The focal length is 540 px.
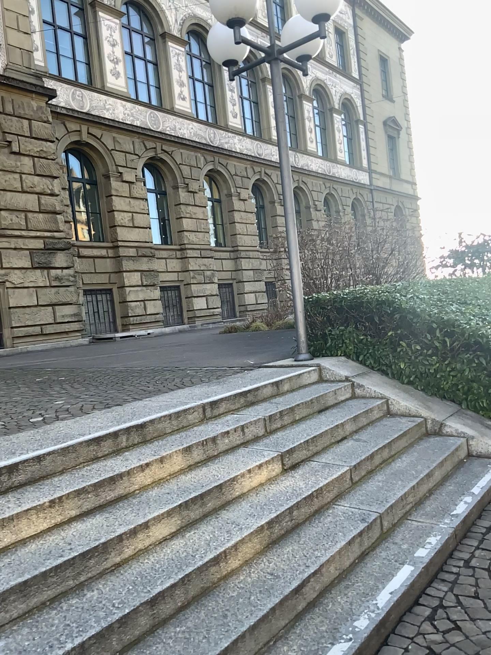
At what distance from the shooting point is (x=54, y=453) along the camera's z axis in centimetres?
308

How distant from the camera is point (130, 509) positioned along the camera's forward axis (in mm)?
2770

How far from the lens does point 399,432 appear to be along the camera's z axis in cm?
436

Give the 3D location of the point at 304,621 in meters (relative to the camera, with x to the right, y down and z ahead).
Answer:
(0.27, 1.35, 2.44)

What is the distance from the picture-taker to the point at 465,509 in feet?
11.3

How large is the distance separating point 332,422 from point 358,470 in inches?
25.3

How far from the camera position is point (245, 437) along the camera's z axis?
387cm

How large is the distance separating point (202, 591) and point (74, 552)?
0.59m

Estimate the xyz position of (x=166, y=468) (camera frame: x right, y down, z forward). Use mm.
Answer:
(-464, 878, 3229)

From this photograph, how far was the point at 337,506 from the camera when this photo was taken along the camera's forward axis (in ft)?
10.8

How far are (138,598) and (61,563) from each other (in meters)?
0.37

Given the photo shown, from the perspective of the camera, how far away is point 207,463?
11.3 feet

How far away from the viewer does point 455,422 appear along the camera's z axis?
187 inches

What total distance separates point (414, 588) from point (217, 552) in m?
1.01

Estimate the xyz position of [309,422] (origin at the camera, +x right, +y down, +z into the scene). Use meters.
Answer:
(0.51, 0.80, 4.27)

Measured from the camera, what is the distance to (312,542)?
2.88 meters

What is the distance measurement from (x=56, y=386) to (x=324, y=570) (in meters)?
3.21
